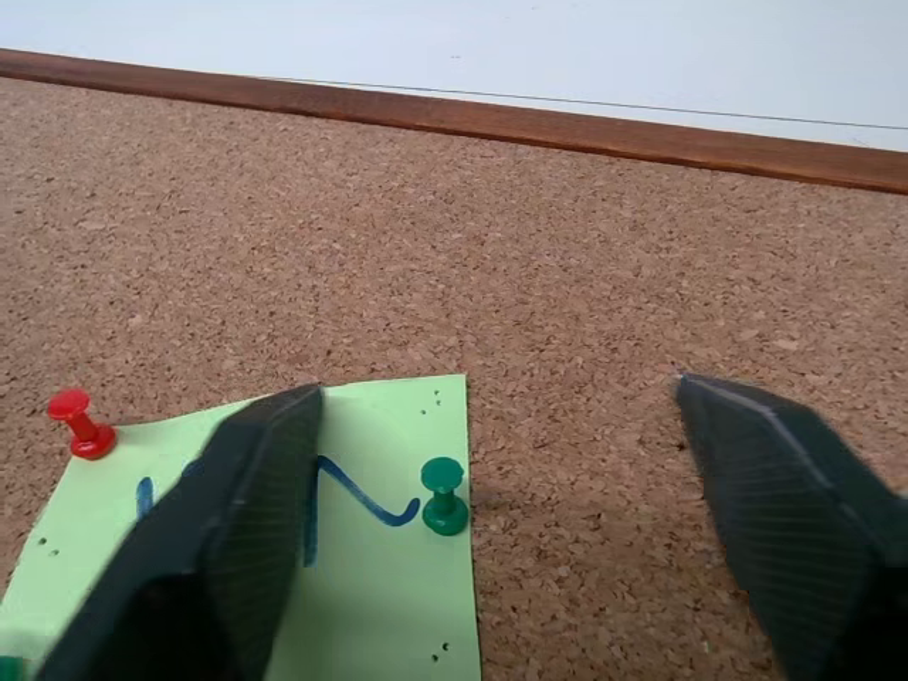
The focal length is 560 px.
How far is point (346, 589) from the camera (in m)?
0.087
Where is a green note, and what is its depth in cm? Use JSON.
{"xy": [355, 569], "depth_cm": 8.9}
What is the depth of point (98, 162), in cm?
17.7
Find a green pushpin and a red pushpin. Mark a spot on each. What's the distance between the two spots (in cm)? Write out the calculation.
Green pushpin: at (441, 497), depth ≈ 9.0 cm
Red pushpin: at (80, 424), depth ≈ 10.0 cm
Gap in the image plane ≈ 6.6 cm
Depth gap = 10.0 − 9.0 = 1.0 cm
Distance = √(gap in the image plane² + depth gap²) = √(6.6² + 1.0²) = 6.7 cm
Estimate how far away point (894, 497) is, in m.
0.065
